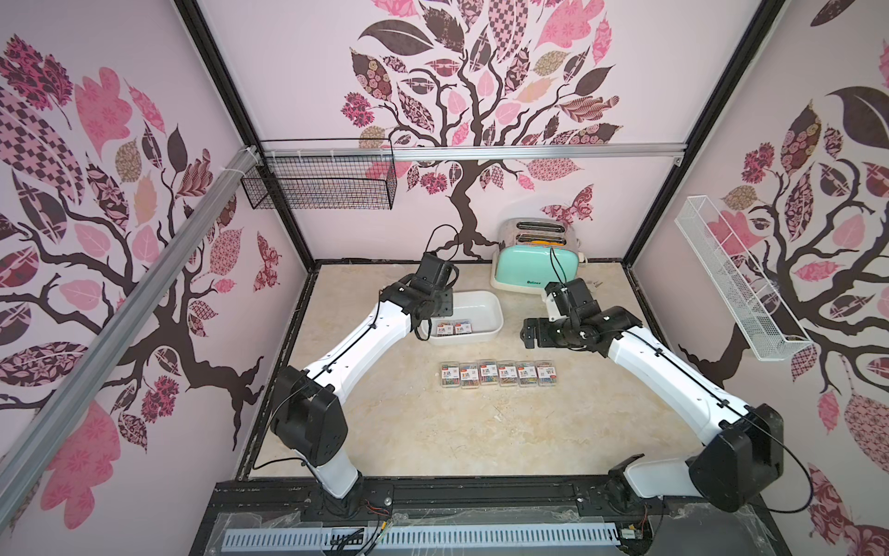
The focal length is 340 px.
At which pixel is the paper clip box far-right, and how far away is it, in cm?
(488, 369), 93.3 cm
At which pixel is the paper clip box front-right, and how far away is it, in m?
(547, 376), 0.928 m
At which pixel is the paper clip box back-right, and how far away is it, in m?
(508, 370), 0.933 m
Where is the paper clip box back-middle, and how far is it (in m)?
(528, 370), 0.930 m
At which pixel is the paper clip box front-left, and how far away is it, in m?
(450, 371), 0.931 m
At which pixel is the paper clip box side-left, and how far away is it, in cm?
(470, 372), 93.0 cm
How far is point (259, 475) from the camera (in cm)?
79.1
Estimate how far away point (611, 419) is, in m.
0.875
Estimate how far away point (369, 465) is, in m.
0.813
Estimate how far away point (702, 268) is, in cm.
84.8
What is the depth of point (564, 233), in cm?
108.3
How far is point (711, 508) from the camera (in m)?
0.738
